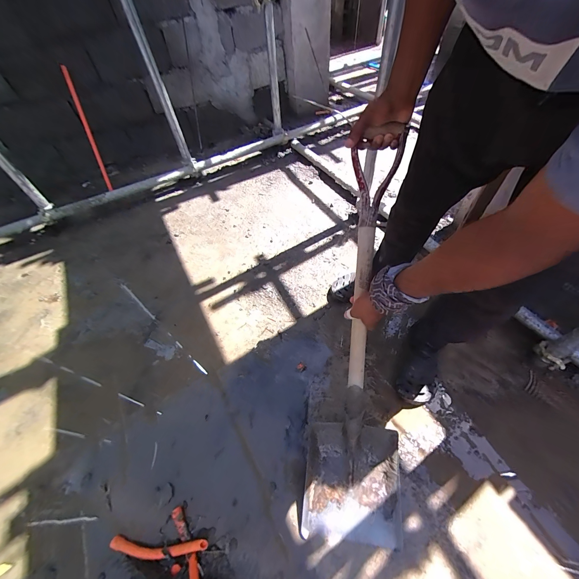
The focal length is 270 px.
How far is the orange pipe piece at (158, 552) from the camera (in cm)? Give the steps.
Opposite edges: (109, 546), (206, 549)
Actual size ≈ 23.7 cm
Size in the image = √((206 - 109)² + (549 - 546)²) = 97 px
Distance from the camera = focal length × actual size / size in the image = 270 × 23.7 / 97 = 66.0 cm
